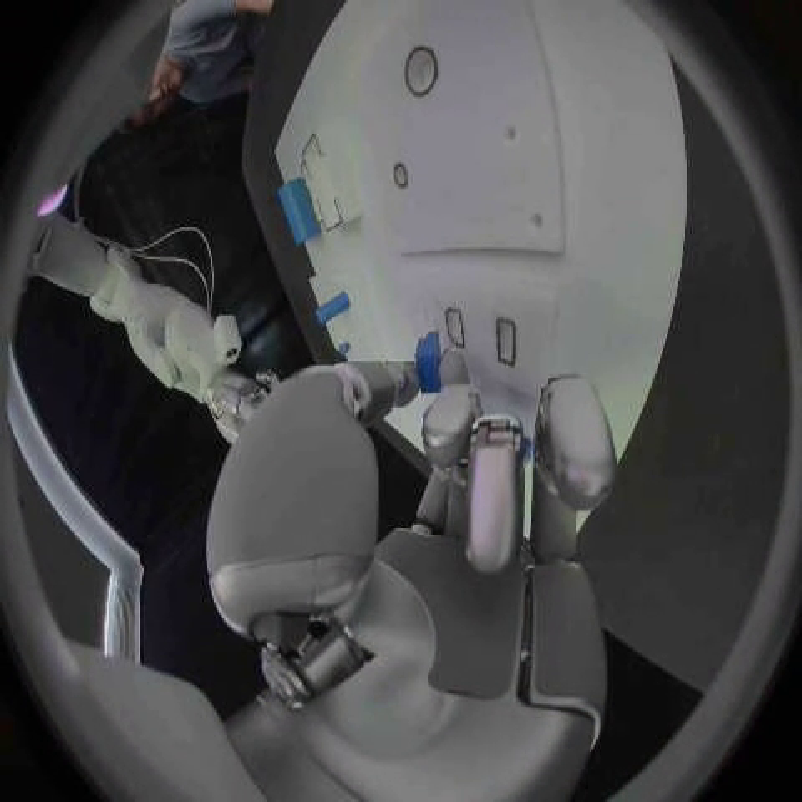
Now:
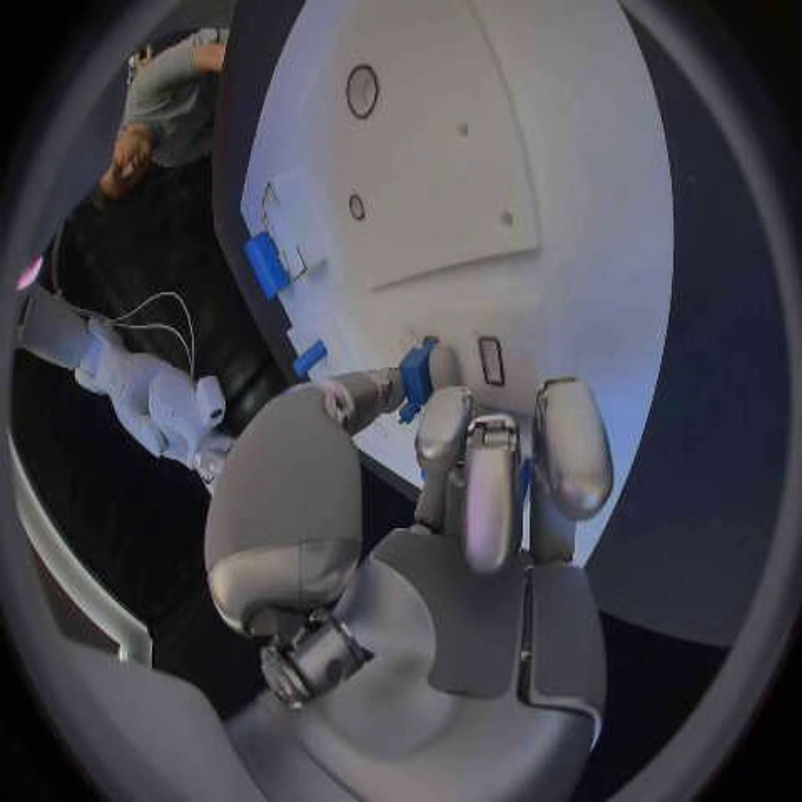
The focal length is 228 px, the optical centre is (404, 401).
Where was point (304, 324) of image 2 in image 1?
[330, 275]
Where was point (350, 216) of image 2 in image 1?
[392, 182]
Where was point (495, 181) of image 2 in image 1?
[532, 184]
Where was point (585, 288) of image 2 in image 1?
[597, 296]
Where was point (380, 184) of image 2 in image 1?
[426, 160]
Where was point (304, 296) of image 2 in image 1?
[334, 248]
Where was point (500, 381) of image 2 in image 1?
[511, 361]
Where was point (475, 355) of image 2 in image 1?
[492, 334]
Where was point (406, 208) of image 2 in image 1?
[448, 187]
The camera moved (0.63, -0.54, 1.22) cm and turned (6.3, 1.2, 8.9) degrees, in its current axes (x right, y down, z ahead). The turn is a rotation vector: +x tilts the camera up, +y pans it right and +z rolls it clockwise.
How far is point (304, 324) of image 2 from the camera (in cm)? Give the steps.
Match in image 1: (330, 275)
Lens distortion: too large to triangulate
Estimated depth ≈ 26.0 cm
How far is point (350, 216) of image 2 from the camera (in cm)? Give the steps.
Match in image 1: (392, 182)
Lens distortion: too large to triangulate
Estimated depth ≈ 11.6 cm
